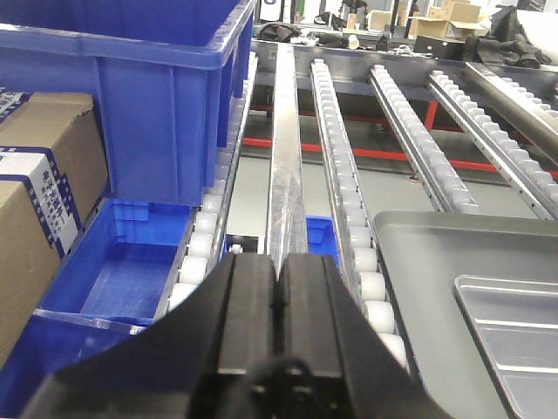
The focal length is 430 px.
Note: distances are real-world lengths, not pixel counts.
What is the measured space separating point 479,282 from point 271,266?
359 mm

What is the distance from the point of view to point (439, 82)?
1.069 metres

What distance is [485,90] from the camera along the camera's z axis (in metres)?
1.012

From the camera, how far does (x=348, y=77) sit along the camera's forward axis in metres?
1.150

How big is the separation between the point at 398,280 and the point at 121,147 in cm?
29.0

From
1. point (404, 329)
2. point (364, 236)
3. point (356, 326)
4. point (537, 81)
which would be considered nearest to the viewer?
point (356, 326)

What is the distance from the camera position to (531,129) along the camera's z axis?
80.6cm

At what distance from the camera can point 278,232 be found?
1.470 feet

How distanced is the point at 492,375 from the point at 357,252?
0.149m

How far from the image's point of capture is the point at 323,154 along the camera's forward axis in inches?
26.84

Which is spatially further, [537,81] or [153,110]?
[537,81]

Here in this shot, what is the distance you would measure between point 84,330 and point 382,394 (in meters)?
0.795

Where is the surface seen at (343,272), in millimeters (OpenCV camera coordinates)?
(76, 84, 440)

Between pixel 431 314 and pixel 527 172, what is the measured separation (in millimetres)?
378

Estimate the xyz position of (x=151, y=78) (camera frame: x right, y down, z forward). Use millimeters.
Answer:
(-101, -95, 369)

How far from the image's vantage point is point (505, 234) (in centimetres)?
47.1

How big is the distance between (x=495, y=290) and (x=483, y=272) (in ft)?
0.079

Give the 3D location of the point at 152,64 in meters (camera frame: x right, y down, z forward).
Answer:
(-0.098, -0.106, 0.363)

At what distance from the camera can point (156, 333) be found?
0.252ft

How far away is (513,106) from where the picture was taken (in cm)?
87.4

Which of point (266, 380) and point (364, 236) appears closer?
point (266, 380)

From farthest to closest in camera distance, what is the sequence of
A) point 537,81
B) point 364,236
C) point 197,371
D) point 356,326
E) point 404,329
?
point 537,81 → point 364,236 → point 404,329 → point 356,326 → point 197,371

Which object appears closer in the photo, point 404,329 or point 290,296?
point 290,296
